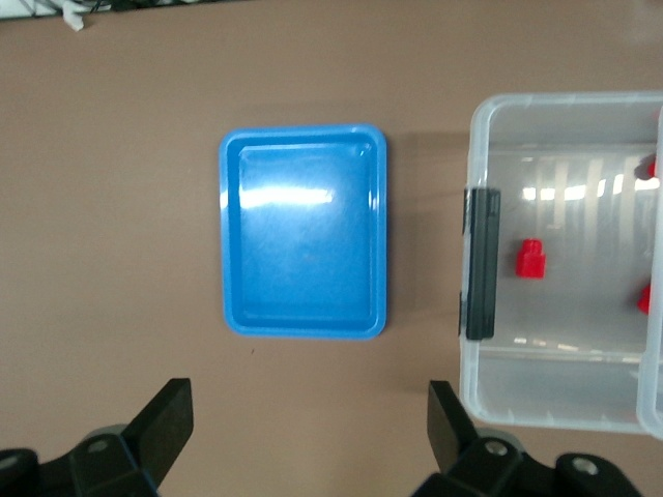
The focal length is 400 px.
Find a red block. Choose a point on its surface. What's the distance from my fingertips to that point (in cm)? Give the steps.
Where the fingertips would meet: pixel (309, 404), depth ≈ 16.4 cm
Red block: pixel (530, 264), depth ≈ 58.3 cm
Ahead = object depth - fingertip depth = 58.3 - 16.4 = 41.9 cm
Right of the fingertips ≈ 29.6 cm
Down from the fingertips ≈ -4.5 cm
Total distance = sqrt(ahead^2 + right^2 + down^2) = sqrt(41.9^2 + 29.6^2 + (-4.5)^2) = 51.5 cm
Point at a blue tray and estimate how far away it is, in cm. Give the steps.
Location: (303, 192)
Opposite edges: (303, 126), (303, 337)
Size in pixels = 337 - 126 = 211 px
True size ≈ 33.1 cm
Depth = focal length * true size / size in pixels = 400 * 33.1 / 211 = 62.7 cm
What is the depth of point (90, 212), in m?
0.703
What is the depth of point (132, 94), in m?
0.674
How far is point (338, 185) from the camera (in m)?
0.644
